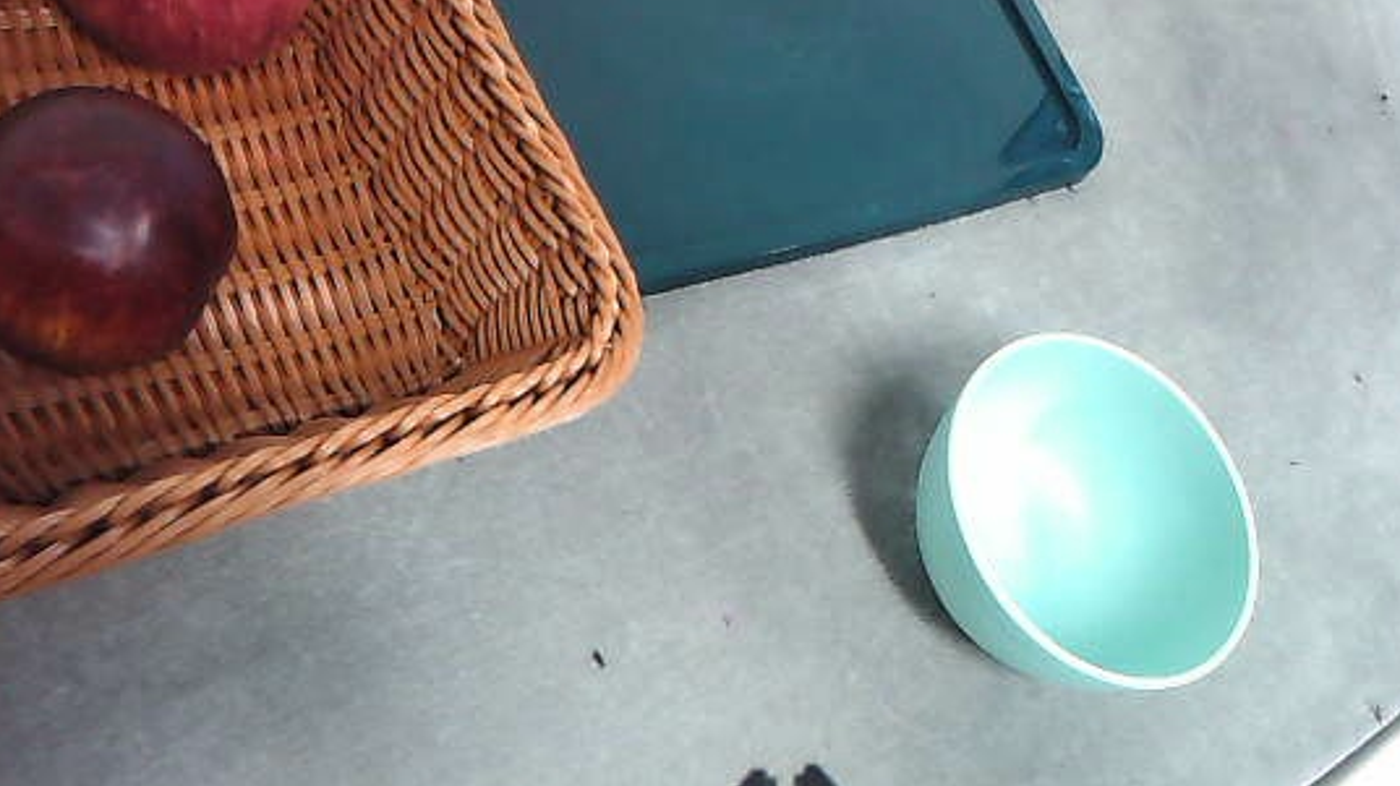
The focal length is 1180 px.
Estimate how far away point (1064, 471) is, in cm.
45.0
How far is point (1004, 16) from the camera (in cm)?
52.1
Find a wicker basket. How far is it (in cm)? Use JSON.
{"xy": [429, 338], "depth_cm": 34.8}
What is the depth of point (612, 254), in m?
0.317
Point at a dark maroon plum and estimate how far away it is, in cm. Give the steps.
Location: (87, 223)
Edges: (14, 354), (151, 102)
Size in the image = √((151 − 14)² + (354 − 102)²) = 287 px
Actual size ≈ 6.6 cm
Depth = focal length × actual size / size in the image = 1180 × 6.6 / 287 = 27.1 cm
